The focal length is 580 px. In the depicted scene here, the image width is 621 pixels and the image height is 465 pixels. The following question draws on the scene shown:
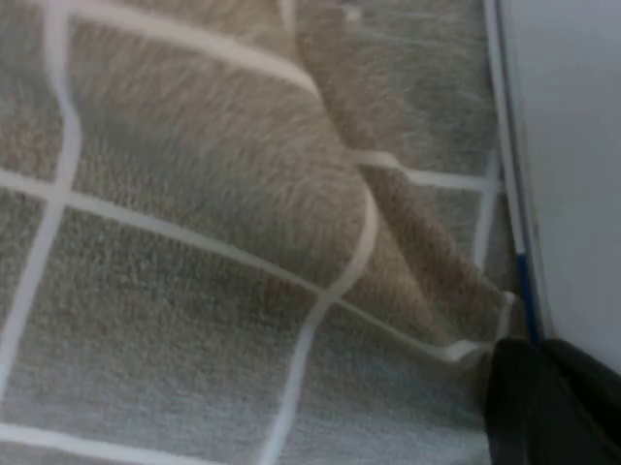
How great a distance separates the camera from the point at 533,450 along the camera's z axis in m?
0.075

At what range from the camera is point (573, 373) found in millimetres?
97

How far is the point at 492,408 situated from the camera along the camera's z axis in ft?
0.367

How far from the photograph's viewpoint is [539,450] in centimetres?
7.5

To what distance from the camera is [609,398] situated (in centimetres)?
8.9

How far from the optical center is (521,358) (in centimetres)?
10.3

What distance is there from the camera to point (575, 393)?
9.3cm

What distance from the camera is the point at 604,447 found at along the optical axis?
7.6cm

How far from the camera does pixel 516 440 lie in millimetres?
90
